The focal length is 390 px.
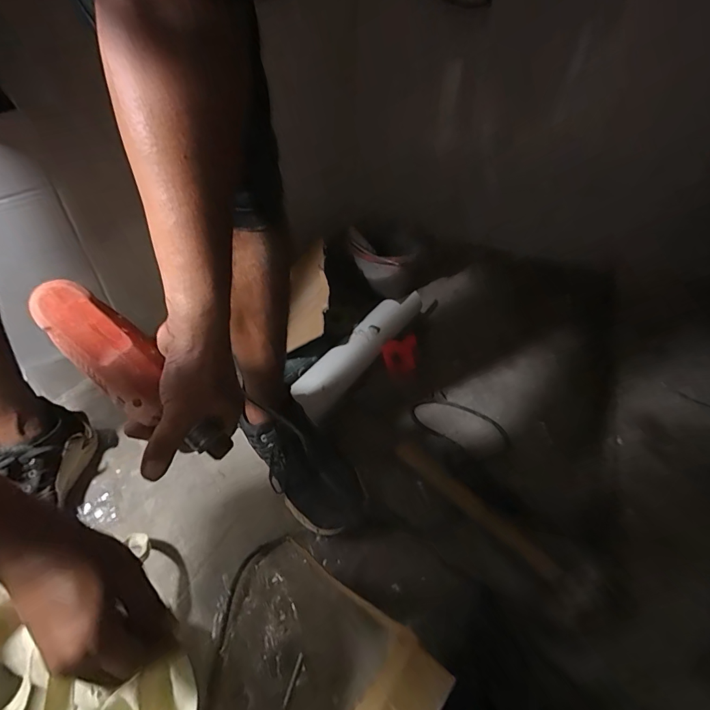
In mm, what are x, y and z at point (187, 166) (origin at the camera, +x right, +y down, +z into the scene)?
(-124, -140, 289)

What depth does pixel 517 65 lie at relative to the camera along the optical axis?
4.530ft

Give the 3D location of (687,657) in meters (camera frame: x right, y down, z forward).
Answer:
(0.396, 0.360, 0.464)

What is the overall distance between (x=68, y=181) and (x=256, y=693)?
0.742m

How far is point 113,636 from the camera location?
0.927ft

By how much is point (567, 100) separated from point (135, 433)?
1.645 m

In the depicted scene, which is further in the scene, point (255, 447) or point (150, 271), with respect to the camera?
point (150, 271)

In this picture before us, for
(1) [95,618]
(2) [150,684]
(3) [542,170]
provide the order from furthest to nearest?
(3) [542,170], (2) [150,684], (1) [95,618]

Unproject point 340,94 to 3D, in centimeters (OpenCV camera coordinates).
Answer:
(-5.0, -89.6, 133.9)

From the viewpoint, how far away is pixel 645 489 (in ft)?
2.054

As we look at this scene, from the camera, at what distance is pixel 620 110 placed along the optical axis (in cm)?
110.2

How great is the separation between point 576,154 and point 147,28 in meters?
1.540

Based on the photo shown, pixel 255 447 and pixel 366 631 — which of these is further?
pixel 255 447

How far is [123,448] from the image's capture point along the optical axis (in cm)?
65.9

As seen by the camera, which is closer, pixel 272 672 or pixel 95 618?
pixel 95 618

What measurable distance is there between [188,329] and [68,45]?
538 millimetres

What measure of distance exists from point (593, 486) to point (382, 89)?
4.421 feet

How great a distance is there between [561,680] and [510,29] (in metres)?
1.782

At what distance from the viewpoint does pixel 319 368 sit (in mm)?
801

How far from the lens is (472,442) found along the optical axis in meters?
0.796

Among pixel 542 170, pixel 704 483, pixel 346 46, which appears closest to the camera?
pixel 704 483

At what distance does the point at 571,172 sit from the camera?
1.430 meters

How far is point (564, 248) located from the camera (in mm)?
1535
